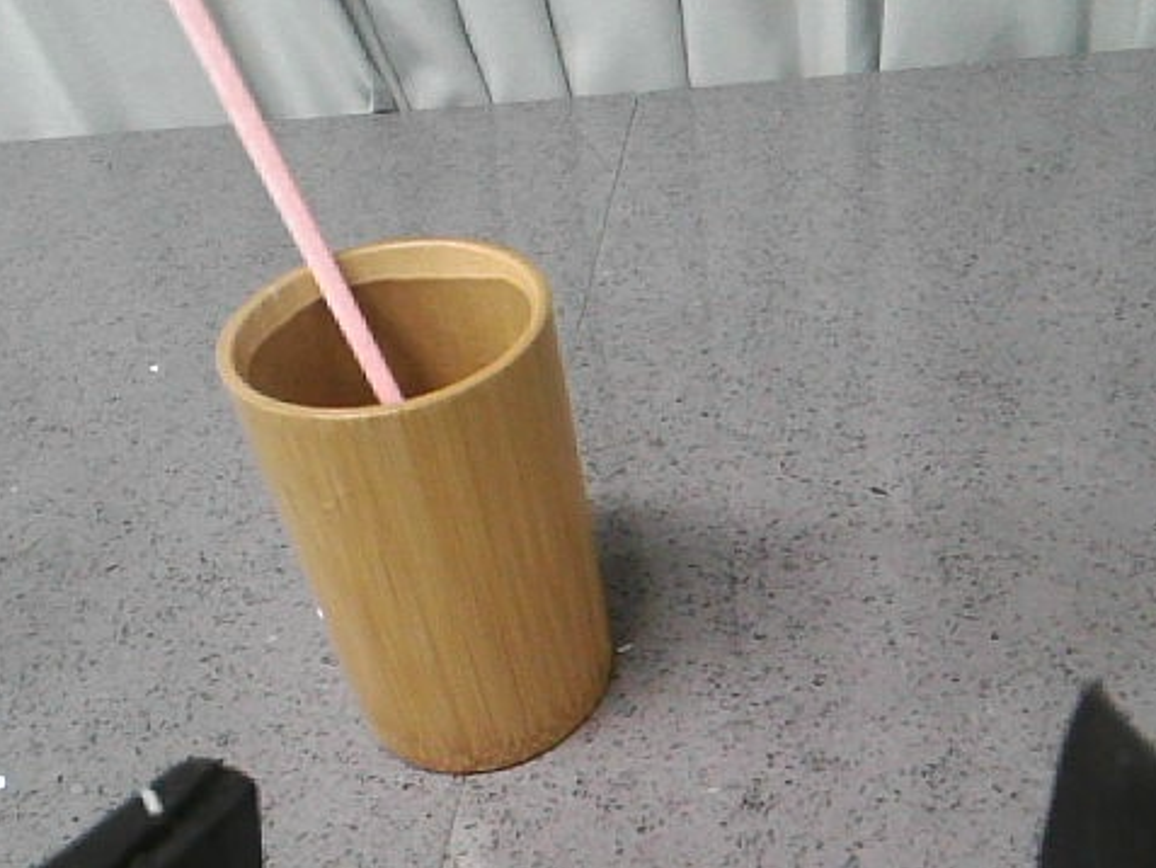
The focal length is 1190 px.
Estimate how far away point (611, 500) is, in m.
0.431
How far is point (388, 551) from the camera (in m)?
0.289
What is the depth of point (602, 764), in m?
0.344
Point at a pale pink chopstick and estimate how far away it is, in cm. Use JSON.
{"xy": [224, 66], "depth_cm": 29.4}
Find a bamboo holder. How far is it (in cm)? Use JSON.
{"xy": [432, 512], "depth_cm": 28.3}
